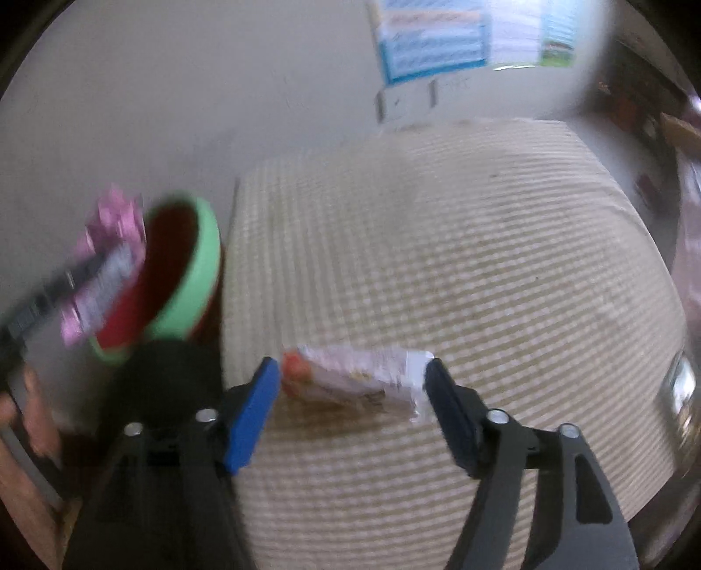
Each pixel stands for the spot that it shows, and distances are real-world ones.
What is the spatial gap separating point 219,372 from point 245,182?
0.24m

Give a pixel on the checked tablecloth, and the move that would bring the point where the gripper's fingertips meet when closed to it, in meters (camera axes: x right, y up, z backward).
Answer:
[482, 263], offset (0.107, 0.063, -0.074)

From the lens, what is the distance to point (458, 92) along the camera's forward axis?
0.56 m

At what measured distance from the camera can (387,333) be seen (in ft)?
0.64

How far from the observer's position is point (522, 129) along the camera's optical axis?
269 millimetres

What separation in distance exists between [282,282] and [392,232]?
10.7cm

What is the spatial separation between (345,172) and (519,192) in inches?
7.55

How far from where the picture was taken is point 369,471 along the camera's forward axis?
0.16 meters

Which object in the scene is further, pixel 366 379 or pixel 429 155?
pixel 429 155

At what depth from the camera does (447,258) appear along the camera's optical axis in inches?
8.33

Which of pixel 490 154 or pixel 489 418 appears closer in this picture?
pixel 489 418

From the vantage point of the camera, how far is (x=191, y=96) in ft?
0.99

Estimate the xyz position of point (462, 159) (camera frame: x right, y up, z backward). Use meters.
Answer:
(0.125, 0.153, -0.257)

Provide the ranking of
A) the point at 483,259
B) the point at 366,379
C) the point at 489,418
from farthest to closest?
the point at 483,259
the point at 366,379
the point at 489,418

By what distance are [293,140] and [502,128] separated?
40.6 cm

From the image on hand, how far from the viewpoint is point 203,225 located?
0.842 feet

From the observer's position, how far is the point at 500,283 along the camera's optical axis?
194mm

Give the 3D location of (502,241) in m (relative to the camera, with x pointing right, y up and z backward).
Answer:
(0.133, 0.047, -0.208)

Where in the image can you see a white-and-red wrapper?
(354, 379)
